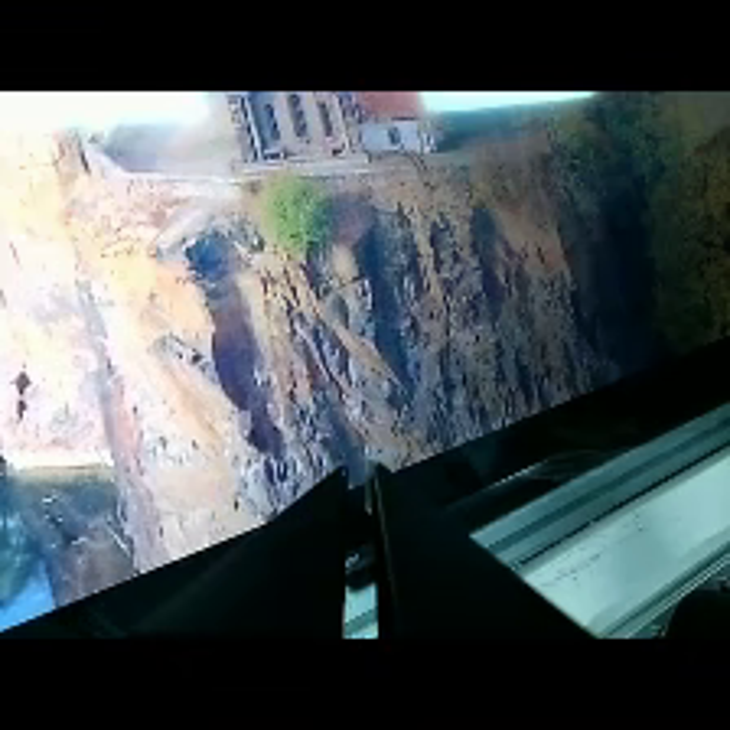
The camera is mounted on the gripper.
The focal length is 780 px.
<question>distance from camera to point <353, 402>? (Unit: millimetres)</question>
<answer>470 mm</answer>
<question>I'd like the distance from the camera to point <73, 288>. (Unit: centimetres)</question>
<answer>38.3 cm</answer>
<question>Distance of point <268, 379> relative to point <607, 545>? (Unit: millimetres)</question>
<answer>326 mm</answer>
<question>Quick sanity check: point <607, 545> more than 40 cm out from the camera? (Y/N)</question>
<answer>Y</answer>
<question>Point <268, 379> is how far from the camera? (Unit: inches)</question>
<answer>17.3 in</answer>
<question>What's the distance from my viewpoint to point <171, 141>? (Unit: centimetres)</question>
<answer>41.6 cm</answer>
